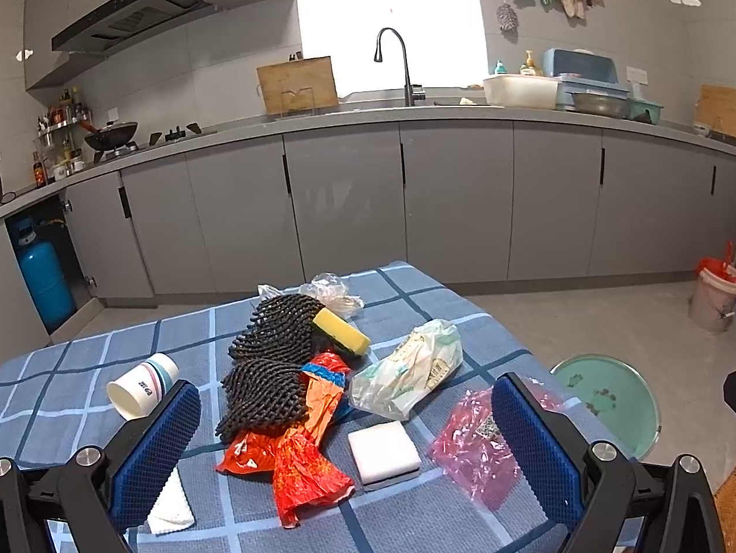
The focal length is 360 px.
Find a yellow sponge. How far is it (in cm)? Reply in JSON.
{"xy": [328, 323], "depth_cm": 45.1}
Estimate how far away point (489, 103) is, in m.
1.315
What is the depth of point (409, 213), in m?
1.342
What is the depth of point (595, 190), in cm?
117.7
